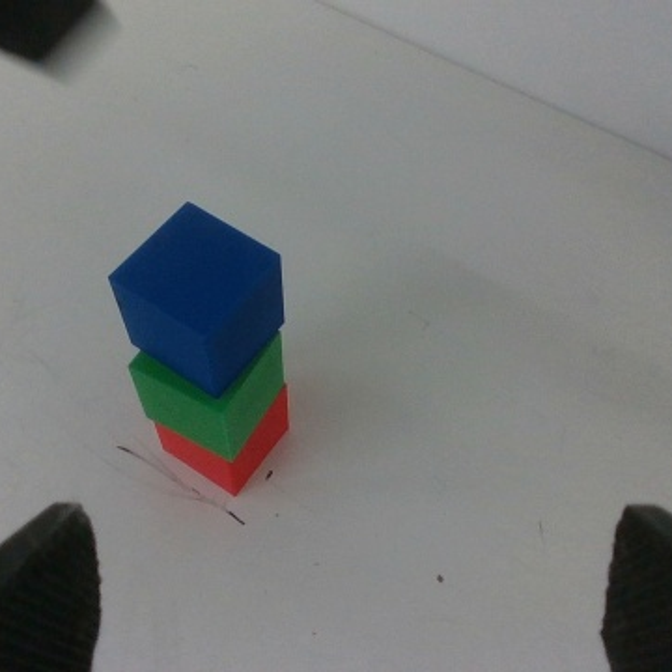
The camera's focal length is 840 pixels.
Q1. Counting pixel rows from the top of the image, which of the blue cube near (196, 282) or the green cube near (210, 419) has the lower row index?
A1. the blue cube

Q2. Which half of the picture would contain the blue cube near (196, 282), left or right, after a flip that keeps the left and right edges where they are?
A2. left

Q3. Suppose the planner mirrors the frame horizontally. Which side, left or right, holds the blue cube near (196, 282)?
A3. right

